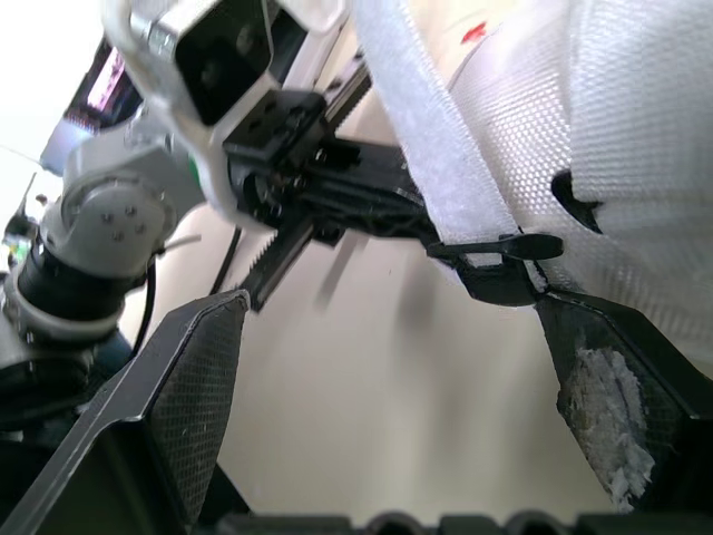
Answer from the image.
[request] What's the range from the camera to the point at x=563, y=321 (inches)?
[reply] Around 3.5 inches
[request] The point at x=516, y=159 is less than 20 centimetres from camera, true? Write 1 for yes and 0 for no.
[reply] 1
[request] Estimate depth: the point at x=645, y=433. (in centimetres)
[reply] Around 6.4 centimetres
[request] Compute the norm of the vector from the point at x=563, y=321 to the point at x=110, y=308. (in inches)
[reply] Around 9.8 inches
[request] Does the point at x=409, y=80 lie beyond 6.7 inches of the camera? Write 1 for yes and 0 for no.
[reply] 0
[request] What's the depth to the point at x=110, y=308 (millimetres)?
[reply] Around 253 millimetres
